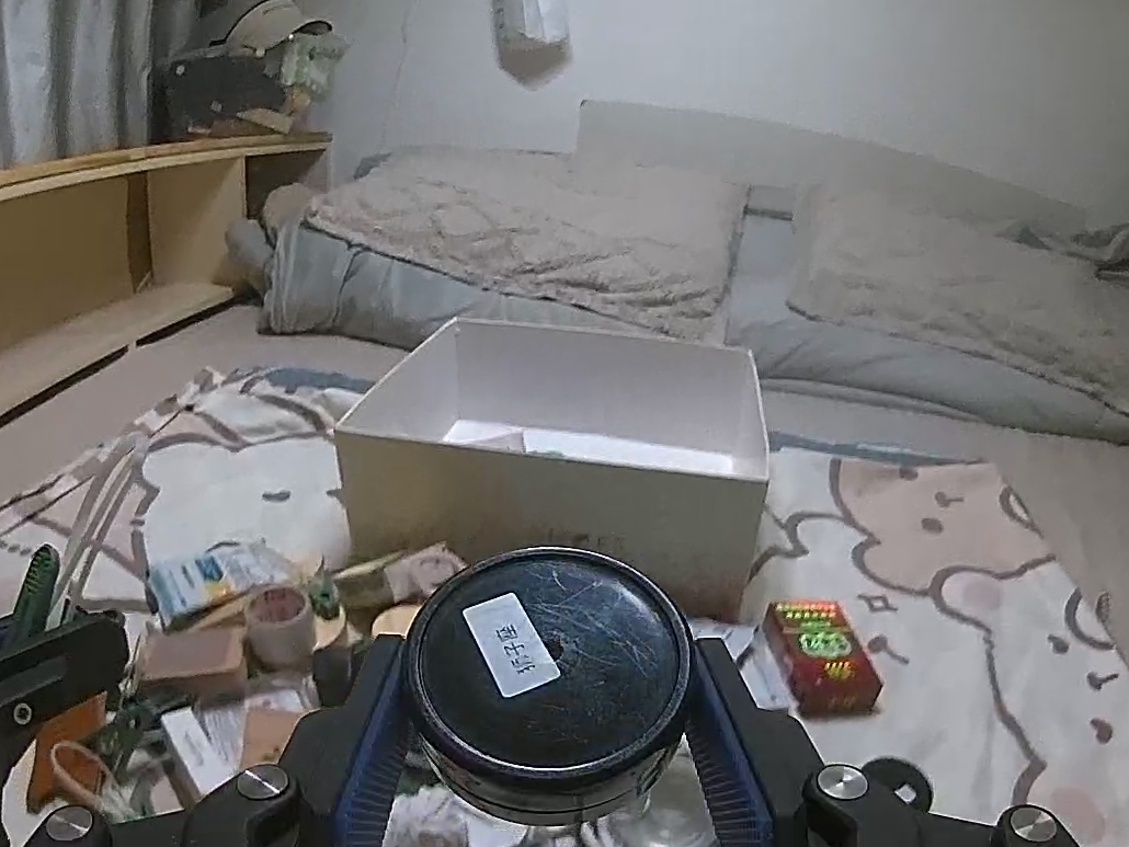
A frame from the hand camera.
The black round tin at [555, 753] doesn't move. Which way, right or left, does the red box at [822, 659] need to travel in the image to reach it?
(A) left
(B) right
A
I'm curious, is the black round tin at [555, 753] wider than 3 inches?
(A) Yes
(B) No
B
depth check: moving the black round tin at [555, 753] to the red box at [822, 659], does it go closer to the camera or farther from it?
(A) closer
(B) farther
B
